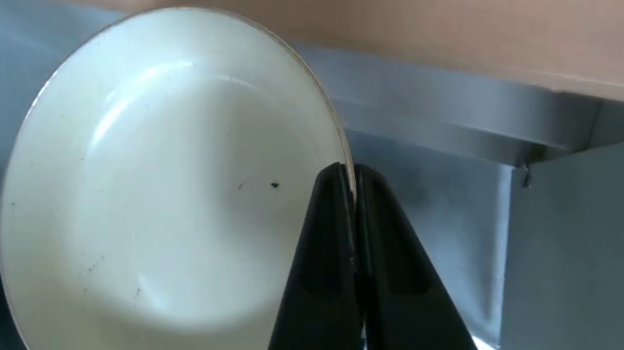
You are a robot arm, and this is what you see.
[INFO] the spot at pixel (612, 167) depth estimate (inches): 14.0
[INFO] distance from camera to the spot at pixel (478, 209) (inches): 34.0
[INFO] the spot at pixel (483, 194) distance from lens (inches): 33.8
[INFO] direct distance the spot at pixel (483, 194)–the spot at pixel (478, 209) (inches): 1.4
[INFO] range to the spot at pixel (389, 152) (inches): 36.0
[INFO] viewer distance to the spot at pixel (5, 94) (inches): 23.0
